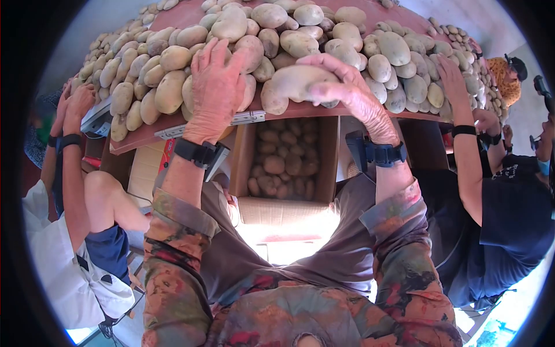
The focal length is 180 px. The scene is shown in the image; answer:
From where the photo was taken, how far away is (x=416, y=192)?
232 millimetres

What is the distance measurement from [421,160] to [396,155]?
0.58 m

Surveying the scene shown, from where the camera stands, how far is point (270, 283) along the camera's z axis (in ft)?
1.01

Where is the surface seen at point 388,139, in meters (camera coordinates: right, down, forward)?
(0.135, -0.056, 0.222)

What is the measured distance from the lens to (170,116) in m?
0.29

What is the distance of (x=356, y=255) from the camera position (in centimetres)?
32.3

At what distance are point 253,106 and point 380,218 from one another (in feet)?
1.01

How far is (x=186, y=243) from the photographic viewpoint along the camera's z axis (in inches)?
8.06

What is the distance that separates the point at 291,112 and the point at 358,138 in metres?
0.16

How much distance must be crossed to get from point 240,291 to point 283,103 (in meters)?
0.37

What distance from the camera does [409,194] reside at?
23.1cm

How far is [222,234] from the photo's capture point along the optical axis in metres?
0.29

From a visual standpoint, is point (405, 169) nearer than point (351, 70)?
No

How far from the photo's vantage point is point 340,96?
7.72 inches

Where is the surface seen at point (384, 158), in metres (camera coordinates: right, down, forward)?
(0.134, -0.031, 0.236)

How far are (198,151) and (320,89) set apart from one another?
0.565 ft

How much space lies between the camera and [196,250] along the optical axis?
22.6cm

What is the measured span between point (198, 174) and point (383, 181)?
0.899 feet

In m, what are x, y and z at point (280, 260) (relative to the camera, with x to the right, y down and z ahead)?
(-0.047, 0.309, 0.627)

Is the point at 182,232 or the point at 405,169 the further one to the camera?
the point at 405,169
